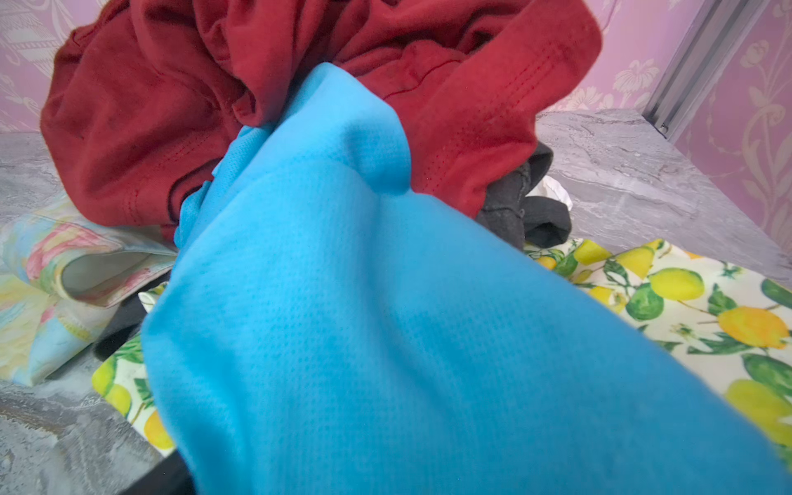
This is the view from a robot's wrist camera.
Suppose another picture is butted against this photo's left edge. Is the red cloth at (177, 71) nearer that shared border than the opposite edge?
yes
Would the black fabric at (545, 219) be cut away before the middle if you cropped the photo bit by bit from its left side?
no
